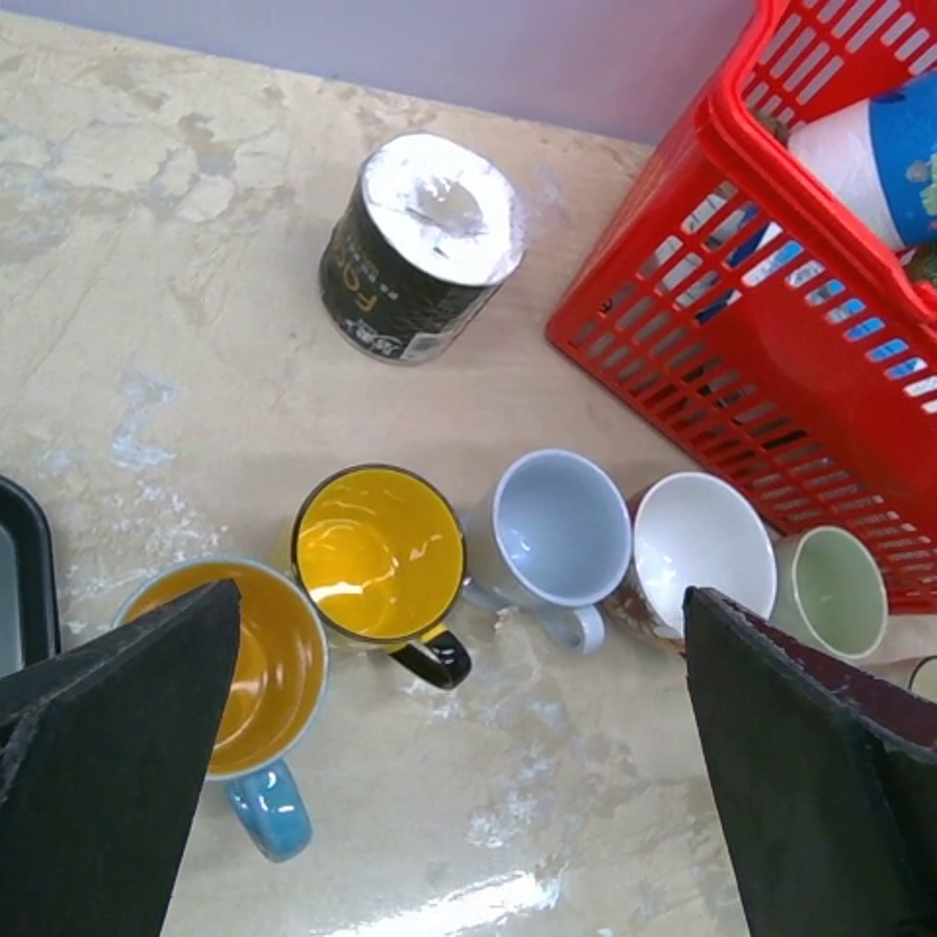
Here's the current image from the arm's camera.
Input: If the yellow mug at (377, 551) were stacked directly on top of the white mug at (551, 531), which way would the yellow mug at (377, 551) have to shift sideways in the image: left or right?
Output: Right.
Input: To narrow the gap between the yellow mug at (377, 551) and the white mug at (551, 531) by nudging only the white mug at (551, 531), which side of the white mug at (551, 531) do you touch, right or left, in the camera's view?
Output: Right.
